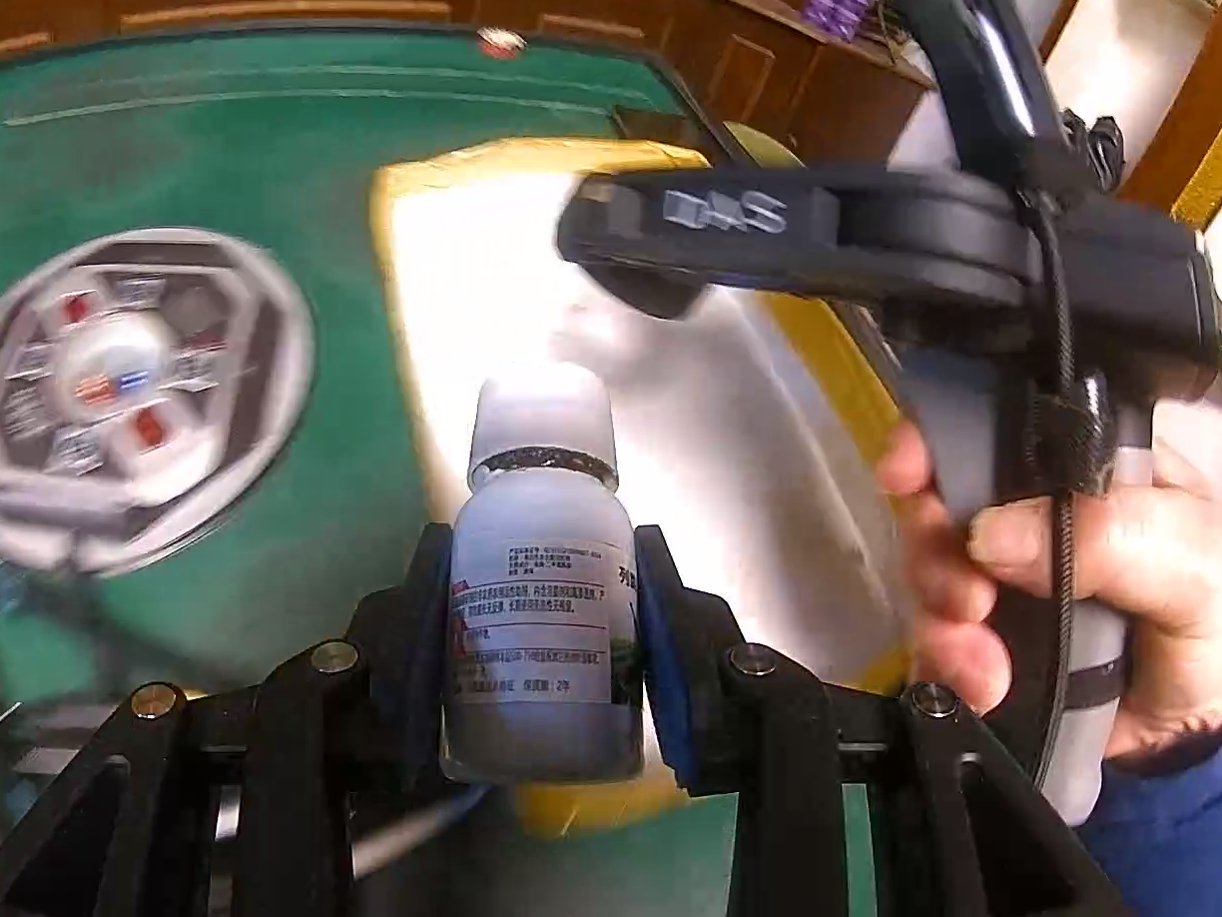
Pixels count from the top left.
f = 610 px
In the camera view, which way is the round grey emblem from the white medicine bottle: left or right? left
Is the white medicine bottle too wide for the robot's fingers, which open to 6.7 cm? nope
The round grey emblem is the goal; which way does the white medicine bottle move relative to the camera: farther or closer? farther
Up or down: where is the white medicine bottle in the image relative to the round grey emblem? down
